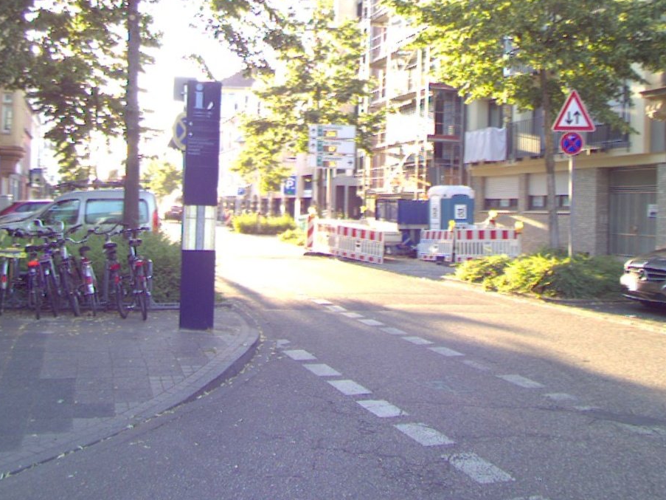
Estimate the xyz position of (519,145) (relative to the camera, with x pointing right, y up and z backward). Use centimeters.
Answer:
(662, 358, -2610)

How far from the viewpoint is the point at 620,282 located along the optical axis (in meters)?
12.5

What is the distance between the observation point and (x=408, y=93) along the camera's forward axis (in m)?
32.4

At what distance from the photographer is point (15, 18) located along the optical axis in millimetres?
11826

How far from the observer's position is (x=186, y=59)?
14683 mm

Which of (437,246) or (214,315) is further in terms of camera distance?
(437,246)

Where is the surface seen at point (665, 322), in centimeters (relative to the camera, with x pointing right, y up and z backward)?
(471, -97, -1069)

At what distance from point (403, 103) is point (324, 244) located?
11594 mm

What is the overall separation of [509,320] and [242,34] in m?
8.03

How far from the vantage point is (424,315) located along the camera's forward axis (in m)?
10.3

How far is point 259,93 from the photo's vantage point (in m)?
30.1

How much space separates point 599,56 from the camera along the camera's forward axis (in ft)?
47.7

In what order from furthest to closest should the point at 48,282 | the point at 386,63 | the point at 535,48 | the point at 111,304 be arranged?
the point at 386,63
the point at 535,48
the point at 111,304
the point at 48,282

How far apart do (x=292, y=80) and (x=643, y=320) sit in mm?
20969

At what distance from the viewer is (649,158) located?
68.8 ft

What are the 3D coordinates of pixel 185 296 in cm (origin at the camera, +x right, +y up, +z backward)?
(-174, -52, -849)

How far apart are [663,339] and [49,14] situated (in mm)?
12247

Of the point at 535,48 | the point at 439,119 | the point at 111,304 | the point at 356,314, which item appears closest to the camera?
the point at 111,304

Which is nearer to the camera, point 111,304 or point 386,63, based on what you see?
point 111,304

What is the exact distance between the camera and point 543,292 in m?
13.3

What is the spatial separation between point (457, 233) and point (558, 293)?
8396mm

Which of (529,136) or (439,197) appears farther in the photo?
(529,136)

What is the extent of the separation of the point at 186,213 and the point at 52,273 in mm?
2411
